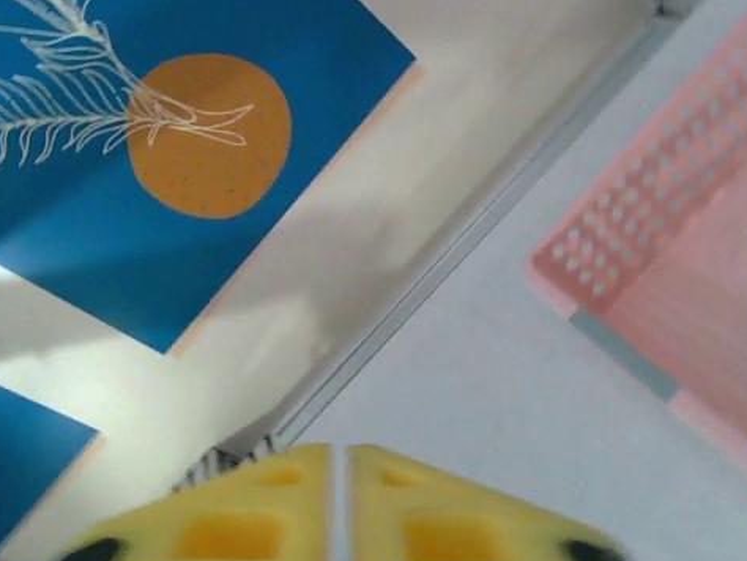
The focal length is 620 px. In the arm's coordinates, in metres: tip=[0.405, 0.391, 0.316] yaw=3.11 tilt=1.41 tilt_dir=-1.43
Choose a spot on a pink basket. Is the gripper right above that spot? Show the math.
Pink basket: at (714, 268)
Where the gripper would land: below the image
Offset right in the image: about 0.043 m
Offset up in the image: about 0.245 m
Image right, in the arm's axes = (cos(yaw), sin(yaw)) = (cos(3.11), sin(3.11)) = (-1.000, 0.032)
Image up, in the arm's axes = (-sin(yaw), cos(yaw)) = (-0.032, -1.000)
Move = offset right * image right + offset up * image up = 0.043 * (-1.000, 0.032) + 0.245 * (-0.032, -1.000) = (-0.051, -0.244) m
Goal = tip + move = (0.405, 0.391) + (-0.051, -0.244) = (0.354, 0.147) m
Length of the move = sqrt((-0.051)^2 + (-0.244)^2) = 0.249 m
Lined up (within 0.02 m)? 0.249 >= 0.02, so no
